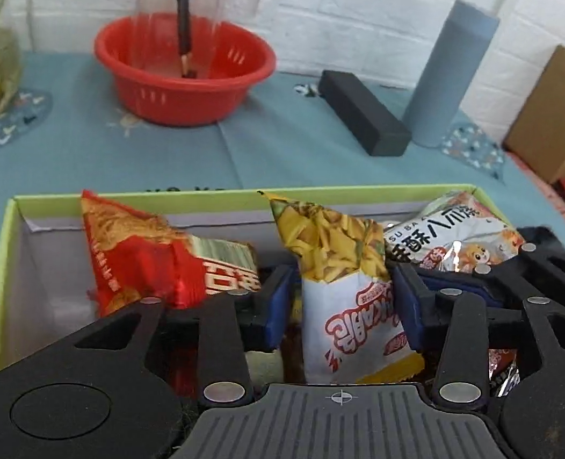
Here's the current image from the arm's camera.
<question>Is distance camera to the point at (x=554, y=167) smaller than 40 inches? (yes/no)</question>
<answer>Yes.</answer>
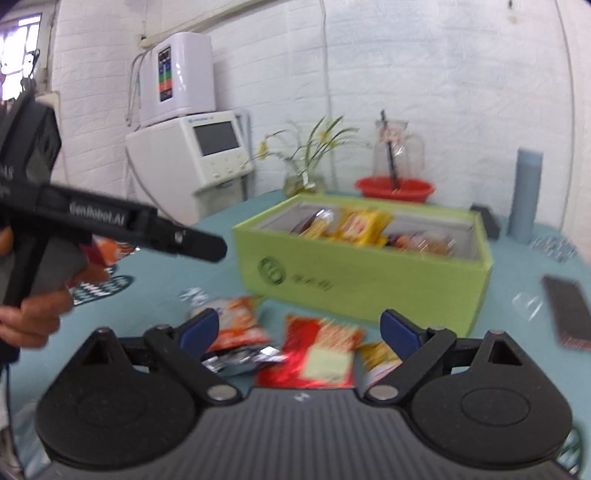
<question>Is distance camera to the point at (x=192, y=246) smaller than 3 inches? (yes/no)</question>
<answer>No.</answer>
